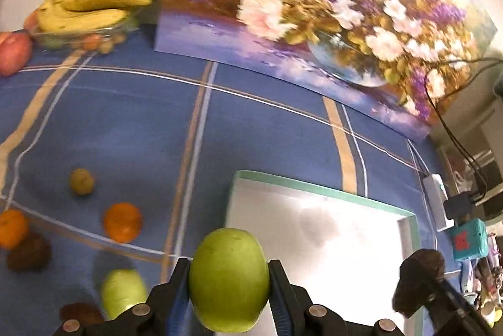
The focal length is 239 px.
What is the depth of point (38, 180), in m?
0.198
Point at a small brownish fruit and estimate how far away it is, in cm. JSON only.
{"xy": [82, 181], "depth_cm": 19.6}
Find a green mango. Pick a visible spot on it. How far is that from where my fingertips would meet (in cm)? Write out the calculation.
Where the fingertips would meet: at (225, 263), depth ~ 13.1 cm
Green mango: at (228, 279), depth ~ 9.7 cm
Ahead = object depth - fingertip depth = 9.7 - 13.1 = -3.4 cm
Right of the fingertips ~ 0.2 cm
Down from the fingertips ~ -0.2 cm
Total distance = sqrt(ahead**2 + right**2 + down**2) = sqrt((-3.4)**2 + 0.2**2 + (-0.2)**2) = 3.4 cm
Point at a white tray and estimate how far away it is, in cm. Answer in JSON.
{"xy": [319, 192], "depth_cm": 25.5}
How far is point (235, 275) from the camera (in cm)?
9.7
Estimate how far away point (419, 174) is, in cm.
37.5
